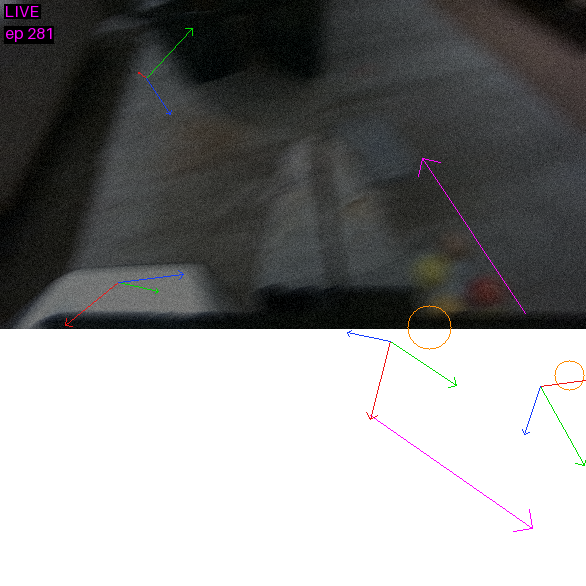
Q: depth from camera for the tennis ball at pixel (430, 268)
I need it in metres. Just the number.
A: 0.649
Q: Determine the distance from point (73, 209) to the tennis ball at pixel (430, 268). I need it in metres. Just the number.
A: 1.041
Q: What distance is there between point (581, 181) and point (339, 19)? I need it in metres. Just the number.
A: 1.176
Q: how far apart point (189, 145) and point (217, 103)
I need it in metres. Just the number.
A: 0.227
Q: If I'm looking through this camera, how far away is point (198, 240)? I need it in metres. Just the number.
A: 0.804
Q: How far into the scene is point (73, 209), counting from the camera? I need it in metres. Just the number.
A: 0.927
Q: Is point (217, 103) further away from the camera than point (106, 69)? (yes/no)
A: No.
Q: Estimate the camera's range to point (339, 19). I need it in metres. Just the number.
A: 1.471
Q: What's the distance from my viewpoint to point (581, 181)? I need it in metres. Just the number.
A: 0.776
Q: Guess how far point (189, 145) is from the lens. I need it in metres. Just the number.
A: 1.032
